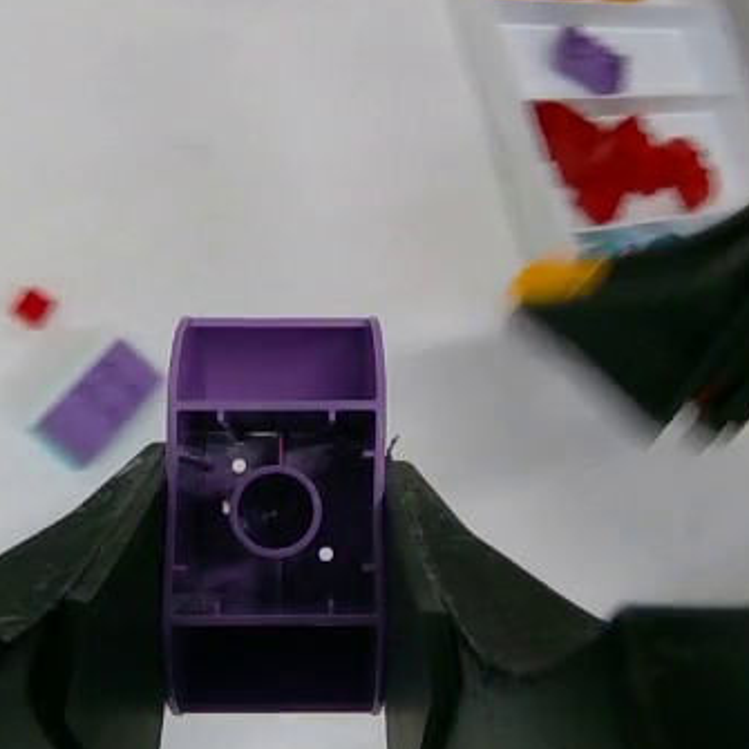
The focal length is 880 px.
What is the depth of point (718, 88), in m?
0.768
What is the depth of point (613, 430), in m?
0.629
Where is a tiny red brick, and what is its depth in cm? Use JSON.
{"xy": [34, 305], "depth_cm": 45.0}
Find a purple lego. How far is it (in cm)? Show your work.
Pixel: (249, 584)
Edge pixels: (273, 320), (273, 709)
Apparent size = 709 - 320 = 389 px
Real size ≈ 6.2 cm
Depth = focal length × real size / apparent size = 880 × 6.2 / 389 = 14.0 cm
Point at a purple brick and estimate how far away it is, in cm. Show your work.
Pixel: (595, 65)
Edge pixels: (557, 43), (622, 83)
Apparent size = √((622 - 557)² + (83 - 43)²) = 76 px
Real size ≈ 6.2 cm
Depth = focal length × real size / apparent size = 880 × 6.2 / 76 = 71.8 cm
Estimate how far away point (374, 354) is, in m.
0.145
